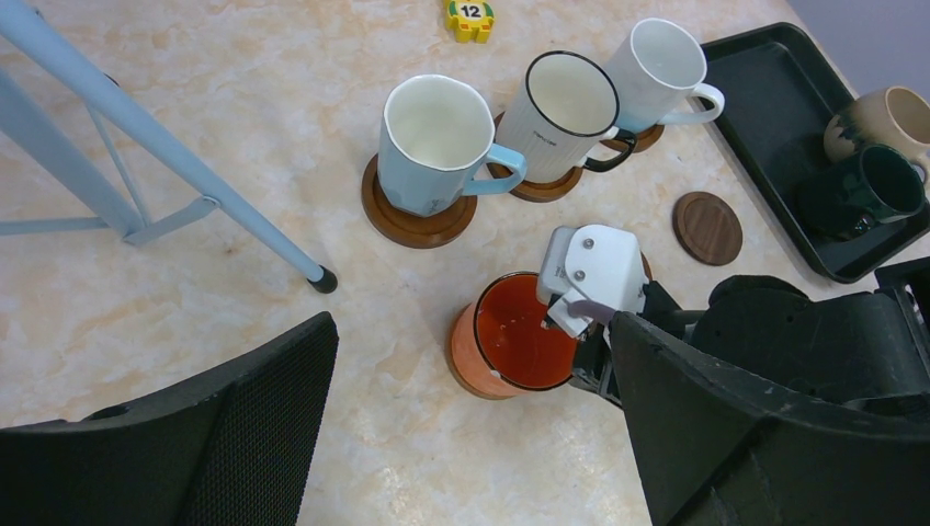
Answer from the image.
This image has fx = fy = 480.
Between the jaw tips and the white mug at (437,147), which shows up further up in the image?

The white mug at (437,147)

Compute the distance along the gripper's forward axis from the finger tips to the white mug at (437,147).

Around 0.272 m

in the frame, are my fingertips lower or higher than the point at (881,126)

Lower

